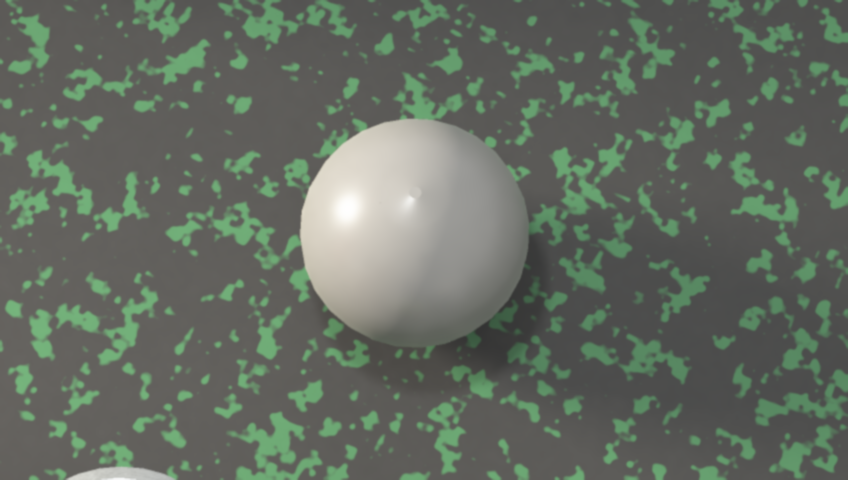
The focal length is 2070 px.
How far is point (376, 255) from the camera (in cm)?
62.0
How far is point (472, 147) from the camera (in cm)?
63.7
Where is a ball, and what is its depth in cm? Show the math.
Location: (414, 233)
Endpoints: (396, 121), (433, 345)
Size in pixels = √((433 - 396)² + (345 - 121)²) = 227 px
Physical size ≈ 7.0 cm
Distance from the camera = focal length × physical size / size in pixels = 2070 × 7.0 / 227 = 63.8 cm
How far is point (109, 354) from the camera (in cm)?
67.7
